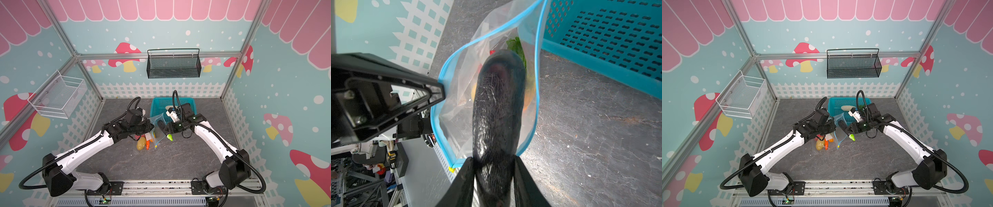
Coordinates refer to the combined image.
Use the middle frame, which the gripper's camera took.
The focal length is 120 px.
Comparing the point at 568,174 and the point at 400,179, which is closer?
the point at 568,174

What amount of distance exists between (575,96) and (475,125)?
23.0 cm

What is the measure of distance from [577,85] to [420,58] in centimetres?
70.4

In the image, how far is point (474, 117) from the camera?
8.9 centimetres

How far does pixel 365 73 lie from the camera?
0.291 ft

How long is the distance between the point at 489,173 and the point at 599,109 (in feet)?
0.77

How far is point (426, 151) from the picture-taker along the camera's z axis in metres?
0.54

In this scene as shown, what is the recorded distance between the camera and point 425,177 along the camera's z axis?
52.5cm

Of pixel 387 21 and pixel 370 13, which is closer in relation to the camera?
pixel 370 13

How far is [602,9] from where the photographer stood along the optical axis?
217 mm

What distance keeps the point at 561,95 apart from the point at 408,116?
263mm

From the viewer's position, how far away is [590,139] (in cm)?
21.2

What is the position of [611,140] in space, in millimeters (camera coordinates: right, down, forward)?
(200, 67, 197)

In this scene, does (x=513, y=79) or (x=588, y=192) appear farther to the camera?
(x=588, y=192)

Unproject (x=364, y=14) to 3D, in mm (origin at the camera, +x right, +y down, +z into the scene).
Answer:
(-477, -292, 425)

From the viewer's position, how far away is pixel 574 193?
8.62 inches

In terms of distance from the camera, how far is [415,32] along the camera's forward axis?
551 millimetres
